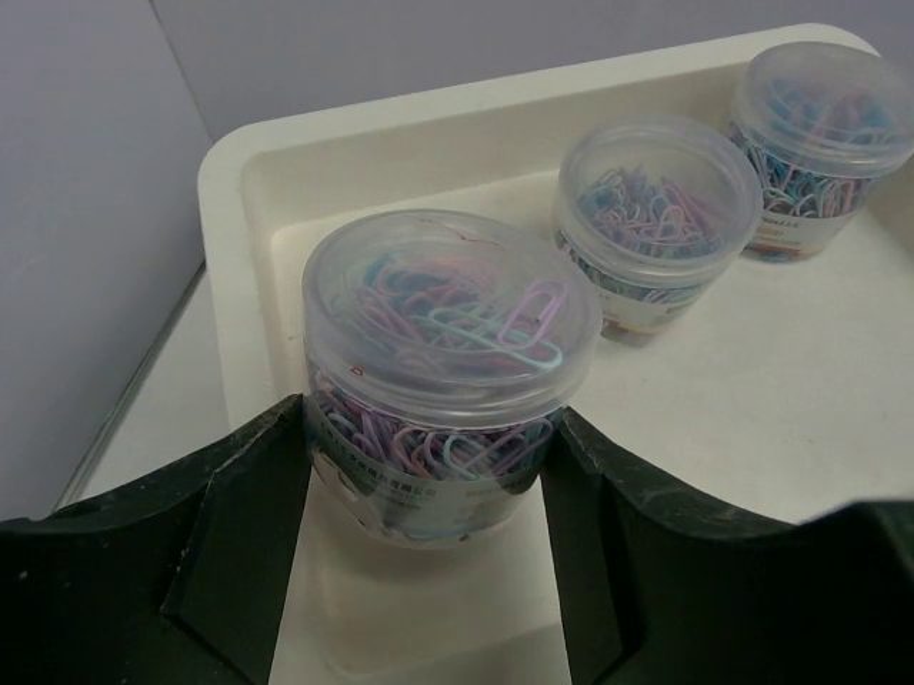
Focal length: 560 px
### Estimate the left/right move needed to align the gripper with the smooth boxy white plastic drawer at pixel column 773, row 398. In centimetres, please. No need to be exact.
right 11 cm

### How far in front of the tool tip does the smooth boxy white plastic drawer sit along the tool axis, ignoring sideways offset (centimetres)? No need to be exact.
2 cm

